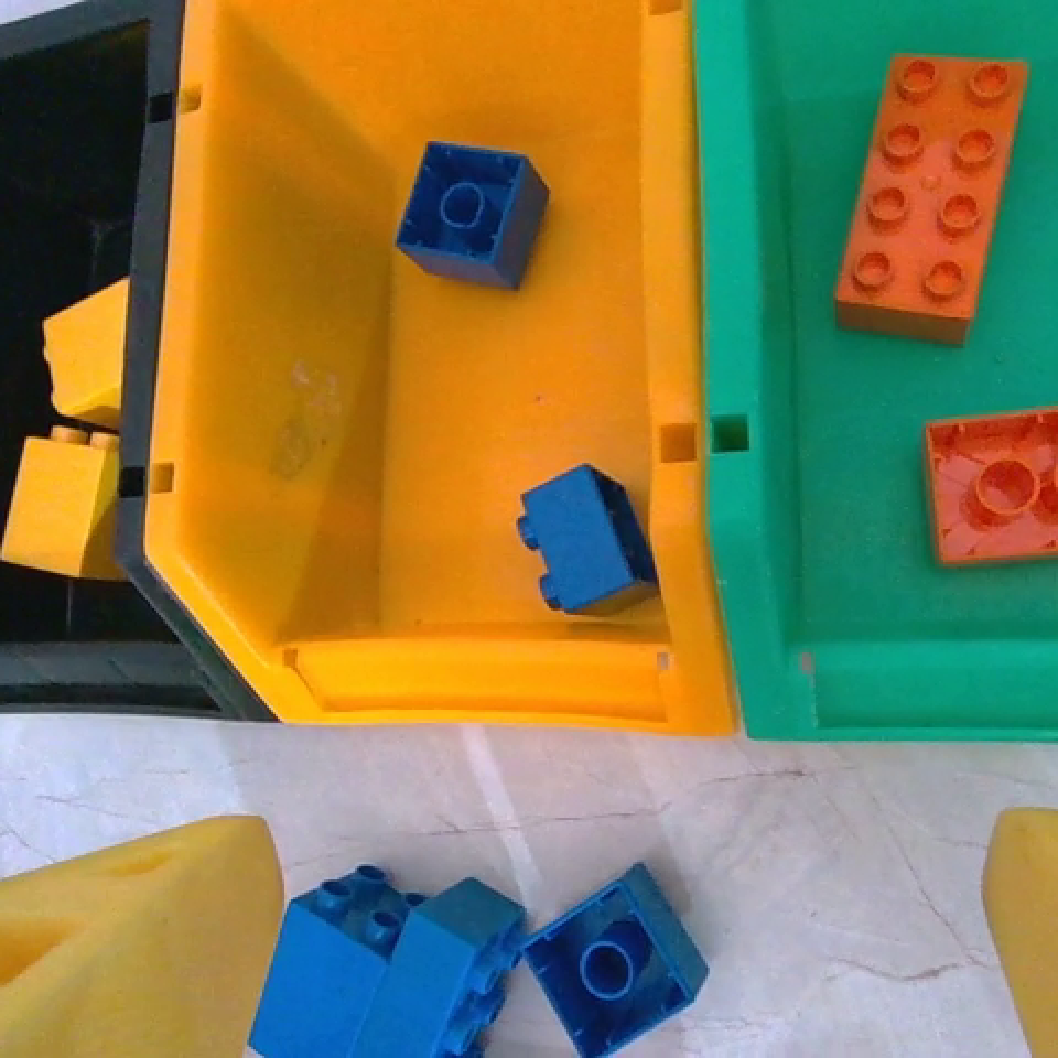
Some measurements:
A horizontal scan of the image sees the small blue studded plastic brick seen at (578, 519) before the orange lego seen at (946, 120). At which edge, left or right, does the scan finish? Answer: Right
Which way would you flick the small blue studded plastic brick seen at (578, 519), left or right from the camera's view, to widen its gap to the orange lego seen at (946, 120)? Answer: Left
Mirror this picture across its vertical midline: is the yellow-orange bin seen at (358, 413) now left or right of centre? Answer: Right
If someone blew on the yellow-orange bin seen at (358, 413) from the side facing the middle of the photo, which way would it drift in the image, right or left? Answer: Left
